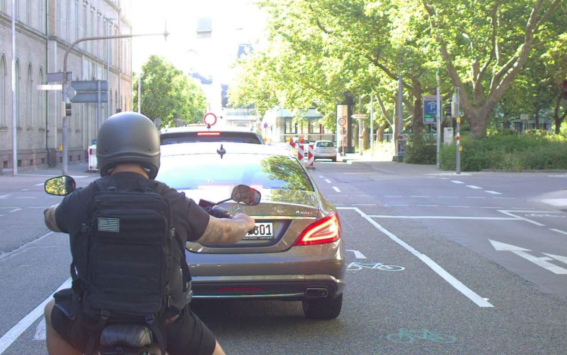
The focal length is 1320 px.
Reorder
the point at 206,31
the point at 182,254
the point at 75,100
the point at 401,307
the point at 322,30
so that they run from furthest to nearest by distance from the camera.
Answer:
the point at 322,30 → the point at 75,100 → the point at 206,31 → the point at 401,307 → the point at 182,254

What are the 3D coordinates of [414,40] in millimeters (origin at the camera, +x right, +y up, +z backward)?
(5855, 6060, -59058)

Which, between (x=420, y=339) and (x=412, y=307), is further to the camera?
(x=412, y=307)

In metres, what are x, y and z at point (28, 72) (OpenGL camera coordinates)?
(-9.42, 3.83, -48.63)

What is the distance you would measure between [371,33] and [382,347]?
200ft

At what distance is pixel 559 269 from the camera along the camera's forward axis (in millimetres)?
15571

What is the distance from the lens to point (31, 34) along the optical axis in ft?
174

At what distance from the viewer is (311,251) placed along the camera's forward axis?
9.83m

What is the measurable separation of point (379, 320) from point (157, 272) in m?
6.13

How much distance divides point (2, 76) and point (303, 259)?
39.9 meters

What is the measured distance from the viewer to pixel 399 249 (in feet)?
58.1

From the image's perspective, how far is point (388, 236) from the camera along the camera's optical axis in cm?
1990

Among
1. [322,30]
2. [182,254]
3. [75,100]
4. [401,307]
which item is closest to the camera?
[182,254]

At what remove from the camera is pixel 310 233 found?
9.75 meters

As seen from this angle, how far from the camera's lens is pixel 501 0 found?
1972 inches

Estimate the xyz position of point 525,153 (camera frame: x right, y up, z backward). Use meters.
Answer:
(9.86, 0.97, -54.11)

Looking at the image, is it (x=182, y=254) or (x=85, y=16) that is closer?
(x=182, y=254)

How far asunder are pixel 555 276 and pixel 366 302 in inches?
140

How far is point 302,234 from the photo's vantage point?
9.76 meters

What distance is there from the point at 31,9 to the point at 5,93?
661cm

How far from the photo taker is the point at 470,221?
78.3 feet

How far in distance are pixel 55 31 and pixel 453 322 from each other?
161ft

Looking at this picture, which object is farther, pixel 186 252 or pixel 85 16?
pixel 85 16
